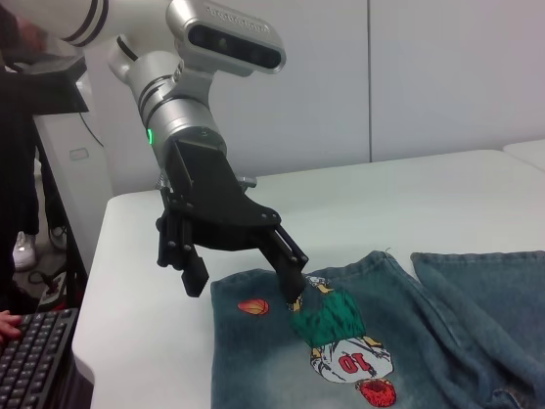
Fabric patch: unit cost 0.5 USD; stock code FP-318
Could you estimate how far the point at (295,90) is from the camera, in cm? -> 83.5 centimetres
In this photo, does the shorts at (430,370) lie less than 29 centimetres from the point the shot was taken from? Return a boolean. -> false
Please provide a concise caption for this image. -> Robotic gripper above decorated denim on a white table
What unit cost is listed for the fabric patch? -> 0.5 USD
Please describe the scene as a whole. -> A silver and black robotic arm with a gripper reaches down over blue denim fabric lying on a white table. The denim is decorated with colourful sports-themed designs, including a basketball. A black keyboard and part of a person's hand appear at the left edge, and a pale wall stands behind the table.
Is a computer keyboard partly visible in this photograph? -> Yes, part of a black keyboard is visible at the lower left.
